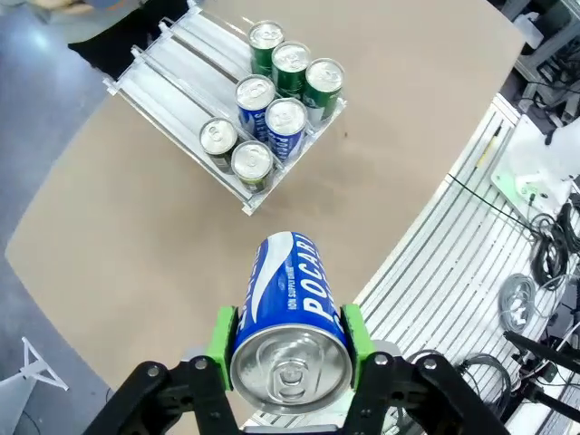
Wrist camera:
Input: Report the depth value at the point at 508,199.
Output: 671 mm.
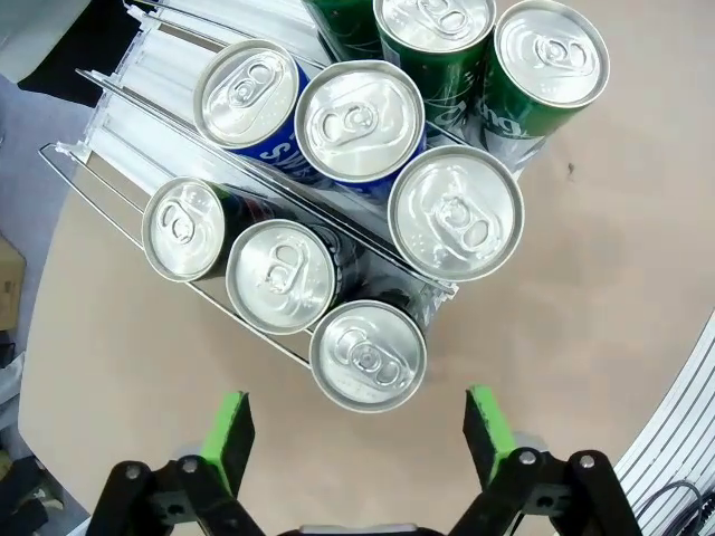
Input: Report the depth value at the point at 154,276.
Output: 329 mm.
